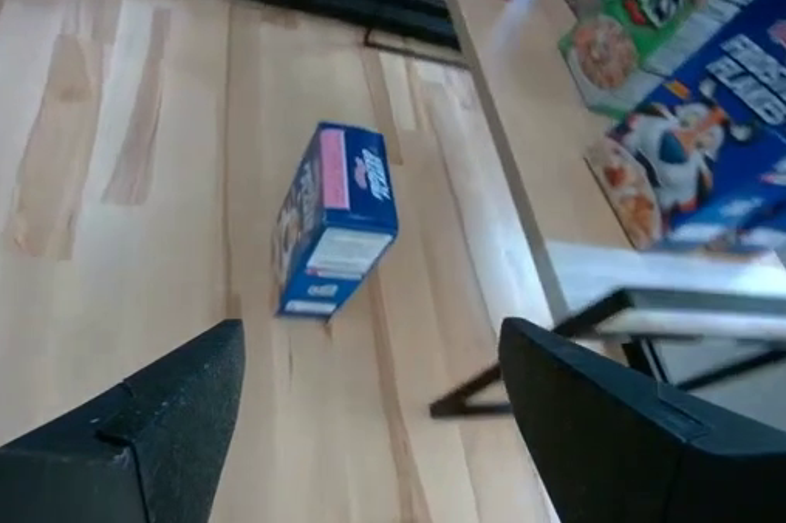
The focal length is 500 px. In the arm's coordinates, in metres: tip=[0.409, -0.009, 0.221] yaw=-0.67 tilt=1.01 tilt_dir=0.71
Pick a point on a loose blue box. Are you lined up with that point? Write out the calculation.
Loose blue box: pixel (338, 217)
Going straight down, the gripper lands at: (240, 510)
Offset right in the image ≈ 0.019 m
Offset up in the image ≈ 0.120 m
Image right, in the arm's axes = (cos(yaw), sin(yaw)) = (cos(-0.67), sin(-0.67)) = (0.784, -0.621)
Image up, in the arm's axes = (-sin(yaw), cos(yaw)) = (0.621, 0.784)
Move = offset right · image right + offset up · image up = 0.019 · (0.784, -0.621) + 0.120 · (0.621, 0.784) = (0.089, 0.082) m
New position = tip + move = (0.409, -0.009) + (0.089, 0.082) = (0.498, 0.073) m
Length of the move = √(0.089² + 0.082²) = 0.121 m
Lined up (within 0.02 m)? 0.121 ≥ 0.02, so no
